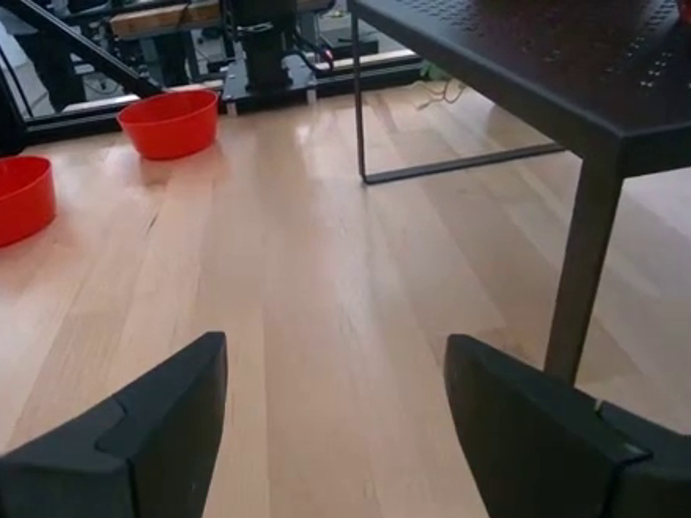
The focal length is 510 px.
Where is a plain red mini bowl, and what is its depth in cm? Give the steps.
Pixel: (181, 120)
Edges: (130, 137), (217, 112)
Apparent span = sqrt((217 - 130)^2 + (137 - 112)^2) = 91 px
Physical span ≈ 10.8 cm
Distance = focal length * physical span / apparent span = 510 * 10.8 / 91 = 60.5 cm
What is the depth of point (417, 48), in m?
0.257
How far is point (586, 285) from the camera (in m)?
0.150
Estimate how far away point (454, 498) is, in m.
0.231
